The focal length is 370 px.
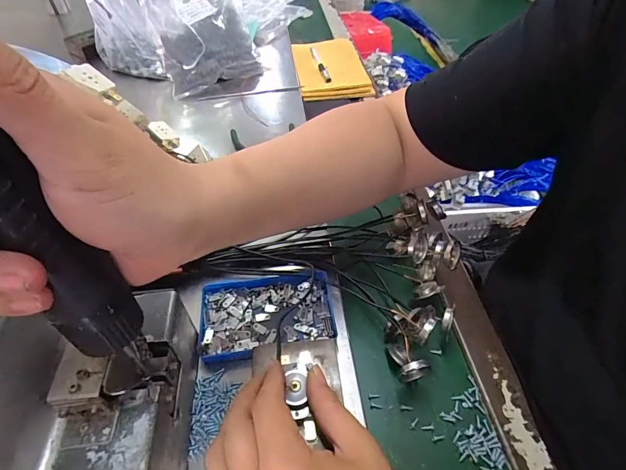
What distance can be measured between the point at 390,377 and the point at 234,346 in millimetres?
137

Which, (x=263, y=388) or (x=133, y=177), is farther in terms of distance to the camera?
(x=263, y=388)

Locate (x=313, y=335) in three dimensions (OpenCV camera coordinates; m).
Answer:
(0.000, 0.085, 0.309)

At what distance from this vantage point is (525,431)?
28.3 centimetres

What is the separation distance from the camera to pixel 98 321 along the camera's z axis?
0.163 metres

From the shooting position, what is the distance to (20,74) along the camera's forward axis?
0.346 ft

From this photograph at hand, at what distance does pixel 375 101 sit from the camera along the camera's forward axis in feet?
1.101

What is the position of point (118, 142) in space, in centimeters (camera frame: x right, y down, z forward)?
(-7.2, -3.4, 13.4)

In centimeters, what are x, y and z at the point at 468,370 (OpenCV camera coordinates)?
(13.5, 11.8, 31.8)

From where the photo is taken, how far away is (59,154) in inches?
4.62

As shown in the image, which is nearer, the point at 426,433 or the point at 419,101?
the point at 426,433

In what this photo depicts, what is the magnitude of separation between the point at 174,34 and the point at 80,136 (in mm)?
652

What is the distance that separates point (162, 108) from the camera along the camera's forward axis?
607mm

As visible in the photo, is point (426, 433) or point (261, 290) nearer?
point (426, 433)

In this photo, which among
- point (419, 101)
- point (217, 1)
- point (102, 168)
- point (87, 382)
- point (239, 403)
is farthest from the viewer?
point (217, 1)

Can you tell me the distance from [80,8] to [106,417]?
997 millimetres

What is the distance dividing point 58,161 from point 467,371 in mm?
327

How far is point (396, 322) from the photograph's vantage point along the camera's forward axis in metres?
0.320

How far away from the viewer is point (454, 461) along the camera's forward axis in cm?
27.2

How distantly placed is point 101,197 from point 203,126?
0.563 meters

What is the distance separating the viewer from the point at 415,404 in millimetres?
300

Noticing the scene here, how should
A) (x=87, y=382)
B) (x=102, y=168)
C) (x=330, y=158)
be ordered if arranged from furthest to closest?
(x=330, y=158) → (x=87, y=382) → (x=102, y=168)

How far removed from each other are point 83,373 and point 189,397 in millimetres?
114
